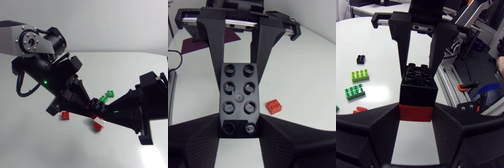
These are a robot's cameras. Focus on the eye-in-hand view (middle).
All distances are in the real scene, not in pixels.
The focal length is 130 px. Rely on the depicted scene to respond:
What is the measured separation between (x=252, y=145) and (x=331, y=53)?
0.60m

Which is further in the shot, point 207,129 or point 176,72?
point 176,72

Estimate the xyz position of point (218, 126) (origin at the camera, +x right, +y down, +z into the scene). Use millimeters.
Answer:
(-25, 32, 95)

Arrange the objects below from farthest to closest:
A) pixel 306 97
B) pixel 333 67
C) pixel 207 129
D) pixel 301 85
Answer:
pixel 333 67
pixel 301 85
pixel 306 97
pixel 207 129

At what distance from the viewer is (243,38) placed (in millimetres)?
755

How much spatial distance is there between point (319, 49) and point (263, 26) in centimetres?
62.0

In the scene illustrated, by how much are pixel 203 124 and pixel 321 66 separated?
0.56m

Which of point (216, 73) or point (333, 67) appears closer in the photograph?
point (216, 73)

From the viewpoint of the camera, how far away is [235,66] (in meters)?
0.12

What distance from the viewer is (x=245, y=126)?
9.8 centimetres

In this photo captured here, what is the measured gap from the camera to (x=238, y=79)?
11.3cm

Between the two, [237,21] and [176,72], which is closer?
[237,21]

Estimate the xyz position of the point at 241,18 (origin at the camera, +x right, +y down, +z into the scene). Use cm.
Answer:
(-1.2, -7.7, 14.4)

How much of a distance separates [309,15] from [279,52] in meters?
0.51

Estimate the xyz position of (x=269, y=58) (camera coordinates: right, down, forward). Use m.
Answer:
(0.078, -0.109, 0.567)

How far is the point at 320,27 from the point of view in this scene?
770 millimetres

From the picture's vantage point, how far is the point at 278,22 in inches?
5.66

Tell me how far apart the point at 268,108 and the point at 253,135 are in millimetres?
260

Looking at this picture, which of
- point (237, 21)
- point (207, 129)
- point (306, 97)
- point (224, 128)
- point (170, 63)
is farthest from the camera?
point (170, 63)

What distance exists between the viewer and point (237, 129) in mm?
99

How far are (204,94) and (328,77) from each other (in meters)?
0.45

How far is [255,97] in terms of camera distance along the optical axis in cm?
10.9

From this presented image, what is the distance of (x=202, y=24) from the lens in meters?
0.12
